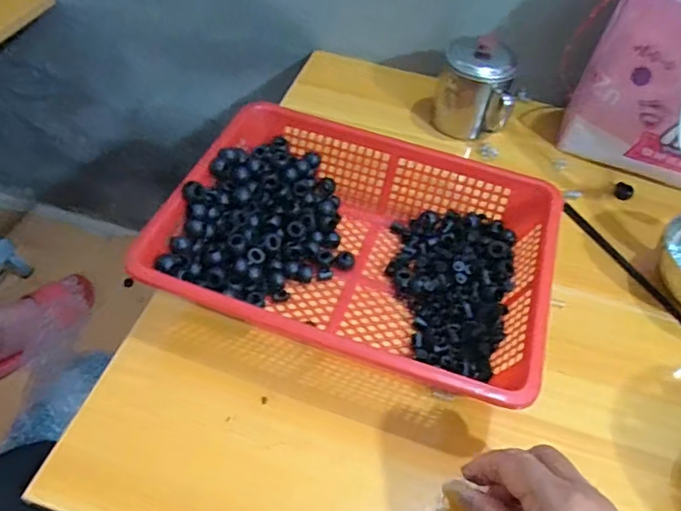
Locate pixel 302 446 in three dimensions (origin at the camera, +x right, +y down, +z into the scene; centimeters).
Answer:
(-2.7, 13.7, 38.7)

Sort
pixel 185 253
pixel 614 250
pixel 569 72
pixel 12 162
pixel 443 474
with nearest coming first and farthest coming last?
pixel 443 474 < pixel 185 253 < pixel 614 250 < pixel 569 72 < pixel 12 162

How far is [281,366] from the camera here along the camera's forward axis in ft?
1.389

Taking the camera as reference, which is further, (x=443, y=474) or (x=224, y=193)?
(x=224, y=193)

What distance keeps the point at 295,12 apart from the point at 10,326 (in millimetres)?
688

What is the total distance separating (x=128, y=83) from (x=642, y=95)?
80.2 cm

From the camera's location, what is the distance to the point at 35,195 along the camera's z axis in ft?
3.809

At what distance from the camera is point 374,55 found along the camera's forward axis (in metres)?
0.775

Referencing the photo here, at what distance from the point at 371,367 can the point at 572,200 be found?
0.303m

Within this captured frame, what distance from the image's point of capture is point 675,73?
489 millimetres

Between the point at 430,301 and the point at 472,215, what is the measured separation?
0.095 m

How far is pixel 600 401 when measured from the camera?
429mm

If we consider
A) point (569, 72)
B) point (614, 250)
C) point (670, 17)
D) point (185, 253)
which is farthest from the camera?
point (569, 72)

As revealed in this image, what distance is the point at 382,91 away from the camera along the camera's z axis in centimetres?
67.2

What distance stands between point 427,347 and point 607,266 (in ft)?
0.692

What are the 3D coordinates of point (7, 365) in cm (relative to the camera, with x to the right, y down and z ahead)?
(-55.6, 18.3, 90.1)

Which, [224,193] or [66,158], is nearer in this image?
[224,193]

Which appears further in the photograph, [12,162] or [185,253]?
[12,162]

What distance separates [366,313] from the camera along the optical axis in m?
0.461

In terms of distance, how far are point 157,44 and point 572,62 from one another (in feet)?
2.055

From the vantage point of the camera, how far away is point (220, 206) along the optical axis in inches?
18.13

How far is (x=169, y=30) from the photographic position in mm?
845

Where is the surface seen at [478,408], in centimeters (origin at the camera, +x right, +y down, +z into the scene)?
(10.6, 11.8, 41.5)
